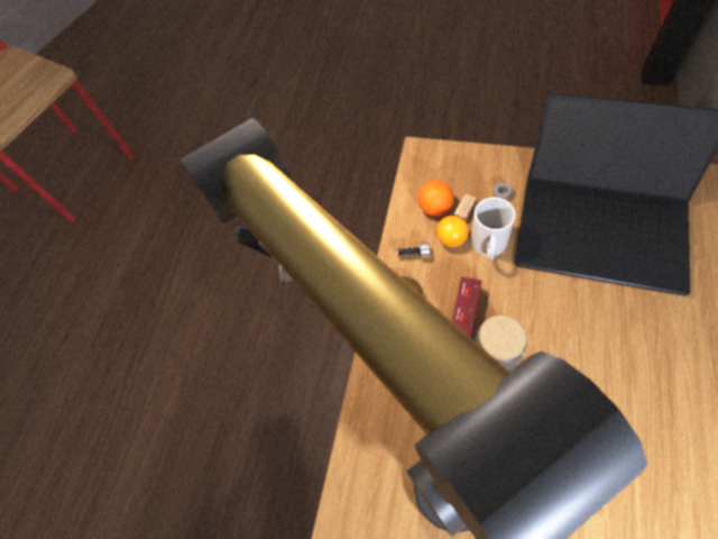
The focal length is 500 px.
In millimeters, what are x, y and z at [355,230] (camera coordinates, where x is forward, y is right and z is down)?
(1940, -15, -150)

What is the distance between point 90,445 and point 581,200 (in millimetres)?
1674

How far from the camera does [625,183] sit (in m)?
1.132

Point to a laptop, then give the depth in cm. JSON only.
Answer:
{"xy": [615, 191], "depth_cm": 115.3}

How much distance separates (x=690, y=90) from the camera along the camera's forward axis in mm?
1938

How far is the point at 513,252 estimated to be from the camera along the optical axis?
1126mm

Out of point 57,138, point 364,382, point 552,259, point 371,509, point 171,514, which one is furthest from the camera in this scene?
point 57,138

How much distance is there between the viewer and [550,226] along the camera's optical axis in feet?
3.712

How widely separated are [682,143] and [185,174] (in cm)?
183.4

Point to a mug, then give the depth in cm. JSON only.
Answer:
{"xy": [493, 219], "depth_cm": 113.8}

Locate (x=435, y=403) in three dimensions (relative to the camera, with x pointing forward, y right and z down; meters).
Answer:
(0.374, 0.058, 0.100)

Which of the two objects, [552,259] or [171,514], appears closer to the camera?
[552,259]

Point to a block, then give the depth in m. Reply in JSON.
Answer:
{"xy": [466, 207], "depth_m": 1.168}

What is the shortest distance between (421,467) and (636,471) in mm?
436

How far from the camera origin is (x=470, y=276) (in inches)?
43.69

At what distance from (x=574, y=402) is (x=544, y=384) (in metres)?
0.022

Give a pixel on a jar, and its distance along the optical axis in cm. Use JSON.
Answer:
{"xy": [503, 339], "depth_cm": 89.7}

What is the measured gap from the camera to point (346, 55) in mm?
2417

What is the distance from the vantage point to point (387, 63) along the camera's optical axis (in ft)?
7.737

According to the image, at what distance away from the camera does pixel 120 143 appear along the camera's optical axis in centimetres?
217.3

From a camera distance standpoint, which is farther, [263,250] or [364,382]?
[364,382]
